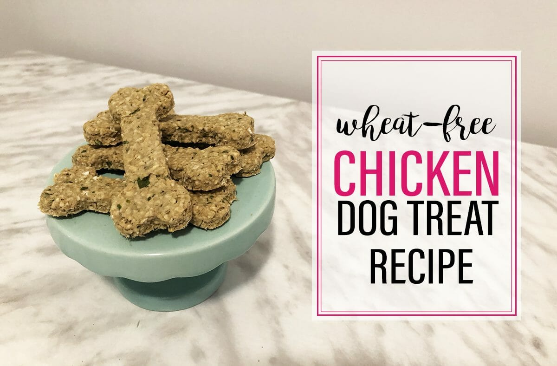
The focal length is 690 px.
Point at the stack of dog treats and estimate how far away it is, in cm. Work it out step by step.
Pixel: (157, 165)
Edges: (43, 190), (274, 147)
Size in the image = sqrt((274 - 43)^2 + (190 - 147)^2) = 235 px
Real size ≈ 14.9 cm
Distance = focal length * real size / size in the image = 690 * 14.9 / 235 = 43.7 cm
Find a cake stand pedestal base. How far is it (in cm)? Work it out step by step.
Pixel: (172, 290)
Edges: (124, 296), (221, 283)
Size in the image = sqrt((221 - 124)^2 + (296 - 283)^2) = 98 px
Real size ≈ 7.0 cm
Distance = focal length * real size / size in the image = 690 * 7.0 / 98 = 49.3 cm
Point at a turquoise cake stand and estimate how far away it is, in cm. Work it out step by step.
Pixel: (166, 252)
Edges: (64, 254), (265, 229)
Size in the image = sqrt((265 - 64)^2 + (254 - 229)^2) = 203 px
Real size ≈ 12.6 cm
Distance = focal length * real size / size in the image = 690 * 12.6 / 203 = 42.8 cm
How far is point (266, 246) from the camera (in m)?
0.558
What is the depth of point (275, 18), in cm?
71.3
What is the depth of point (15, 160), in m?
0.645
